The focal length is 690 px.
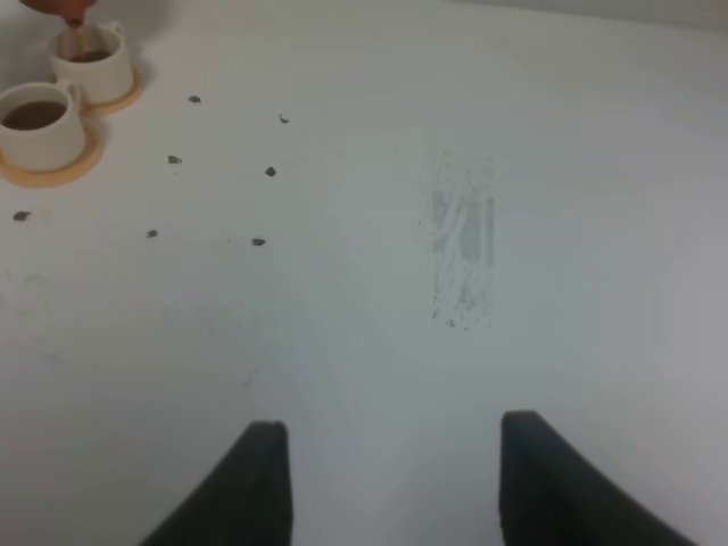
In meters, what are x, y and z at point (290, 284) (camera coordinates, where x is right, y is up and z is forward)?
(-0.048, -0.007, 0.434)

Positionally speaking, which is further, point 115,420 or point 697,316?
point 697,316

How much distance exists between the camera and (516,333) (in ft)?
1.375

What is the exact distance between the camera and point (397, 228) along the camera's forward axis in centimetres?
46.9

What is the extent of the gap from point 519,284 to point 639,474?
0.132 meters

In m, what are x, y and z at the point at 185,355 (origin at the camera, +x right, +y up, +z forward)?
(-0.104, -0.047, 0.399)

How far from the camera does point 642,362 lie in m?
0.411

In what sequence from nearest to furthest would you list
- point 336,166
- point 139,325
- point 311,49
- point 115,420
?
point 115,420, point 139,325, point 336,166, point 311,49

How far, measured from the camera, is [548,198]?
1.622 ft

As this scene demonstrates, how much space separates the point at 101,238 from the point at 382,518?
0.253m

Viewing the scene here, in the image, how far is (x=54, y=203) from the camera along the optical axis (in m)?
0.468

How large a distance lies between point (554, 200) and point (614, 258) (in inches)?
2.40

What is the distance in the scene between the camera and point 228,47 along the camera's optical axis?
590mm

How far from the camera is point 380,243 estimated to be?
459mm

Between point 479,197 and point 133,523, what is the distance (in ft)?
0.991

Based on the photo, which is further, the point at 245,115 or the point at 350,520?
the point at 245,115

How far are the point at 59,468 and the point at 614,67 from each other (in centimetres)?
52.3

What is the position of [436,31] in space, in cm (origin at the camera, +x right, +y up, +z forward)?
(6.2, 21.7, 62.4)

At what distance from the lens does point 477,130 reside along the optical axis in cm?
53.9

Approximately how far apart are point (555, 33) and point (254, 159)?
0.313 m

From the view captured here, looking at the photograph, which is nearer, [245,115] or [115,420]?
[115,420]

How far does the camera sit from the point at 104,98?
1.713 feet

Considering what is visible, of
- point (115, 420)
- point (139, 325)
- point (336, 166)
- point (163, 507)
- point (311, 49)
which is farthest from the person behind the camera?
point (311, 49)
